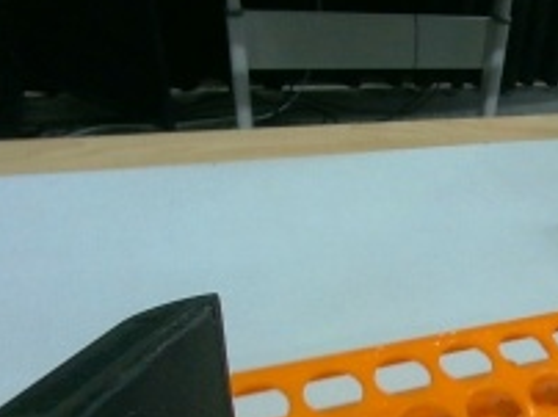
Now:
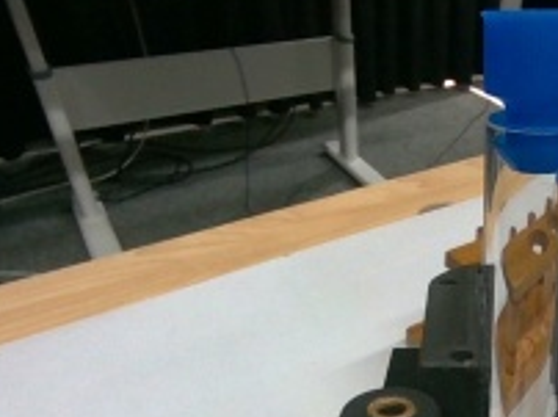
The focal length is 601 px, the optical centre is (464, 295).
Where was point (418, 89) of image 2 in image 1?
[556, 85]
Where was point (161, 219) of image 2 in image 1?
hidden
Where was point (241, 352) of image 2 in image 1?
[452, 200]
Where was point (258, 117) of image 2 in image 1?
[402, 88]
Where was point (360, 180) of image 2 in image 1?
hidden
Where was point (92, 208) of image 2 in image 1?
hidden
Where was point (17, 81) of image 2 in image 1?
[205, 22]
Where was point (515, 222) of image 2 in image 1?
moved
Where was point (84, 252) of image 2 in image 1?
hidden
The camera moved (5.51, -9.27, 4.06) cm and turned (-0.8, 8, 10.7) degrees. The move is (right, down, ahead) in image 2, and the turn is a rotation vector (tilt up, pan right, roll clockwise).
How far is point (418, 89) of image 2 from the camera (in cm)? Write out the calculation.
In image 1: (556, 85)
Lens distortion: small
With the camera's turn undone = (556, 85) rotated by (0.8, -8, -10.7) degrees = (431, 71)
Disparity in y = 71 - 89 = -18 px
Pixels from centre = 71 - 295 = -224 px
Depth = (focal length * move down - pixels from centre * move ahead) / disparity = (601 * (-9.27) - (-224) * 4.06) / (-18) = (-5571.27 - (-909.44)) / (-18) = -4661.83 / (-18) = 259.0 cm
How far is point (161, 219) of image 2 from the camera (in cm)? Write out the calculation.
In image 1: hidden, so can't triangulate
Estimated depth ~ 161.7 cm
